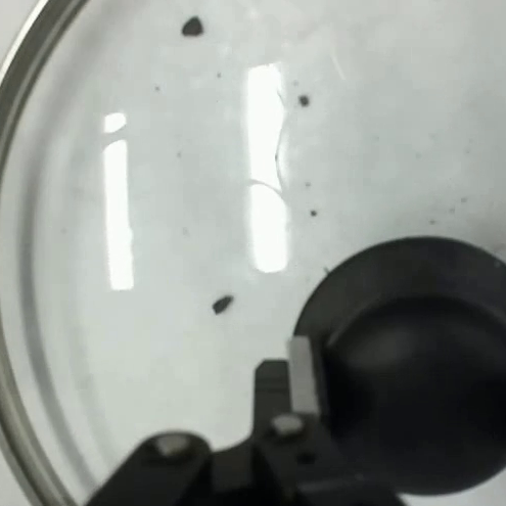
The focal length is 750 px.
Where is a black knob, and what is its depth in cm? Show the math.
Location: (435, 422)
Endpoints: (397, 241), (469, 488)
Apparent span = sqrt((469 - 397)^2 + (488 - 241)^2) = 257 px
Actual span ≈ 5.7 cm
Distance from the camera = focal length * actual span / apparent span = 750 * 5.7 / 257 = 16.6 cm
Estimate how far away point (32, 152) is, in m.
0.22
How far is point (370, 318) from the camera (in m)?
0.16
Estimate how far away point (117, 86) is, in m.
0.21
